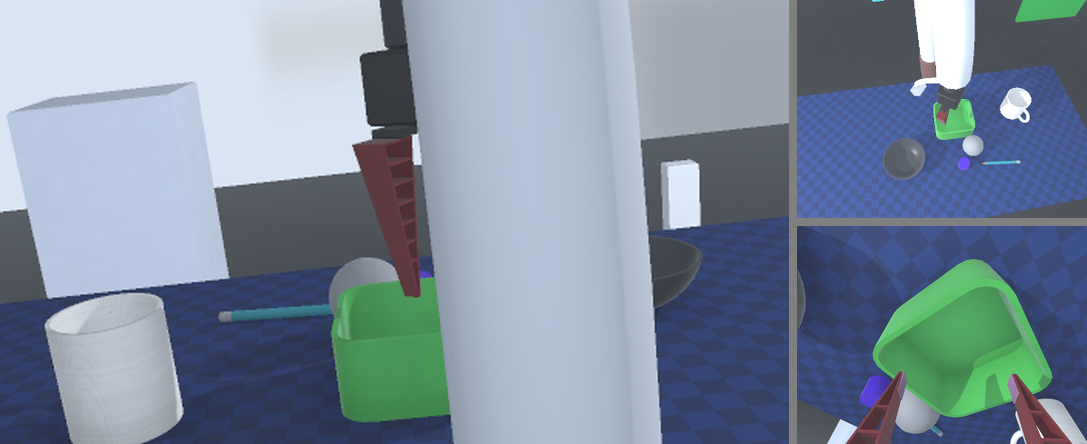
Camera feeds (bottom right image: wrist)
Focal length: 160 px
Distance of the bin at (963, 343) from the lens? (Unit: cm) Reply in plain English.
Measured from the camera, the bin at (963, 343) is 19.0 centimeters away.
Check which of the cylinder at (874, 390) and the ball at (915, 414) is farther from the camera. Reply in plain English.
For the cylinder at (874, 390) versus the ball at (915, 414), the deeper object is the cylinder.
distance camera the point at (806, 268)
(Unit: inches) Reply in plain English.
The distance from the camera to the point at (806, 268) is 5.8 inches.
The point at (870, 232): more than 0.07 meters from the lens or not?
Yep.
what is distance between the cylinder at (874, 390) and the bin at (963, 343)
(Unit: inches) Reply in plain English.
Taking depth into account, the cylinder at (874, 390) and the bin at (963, 343) are 5.3 inches apart.
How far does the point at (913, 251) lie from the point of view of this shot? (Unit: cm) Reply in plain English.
The z-distance from the camera to the point at (913, 251) is 13.7 centimeters.
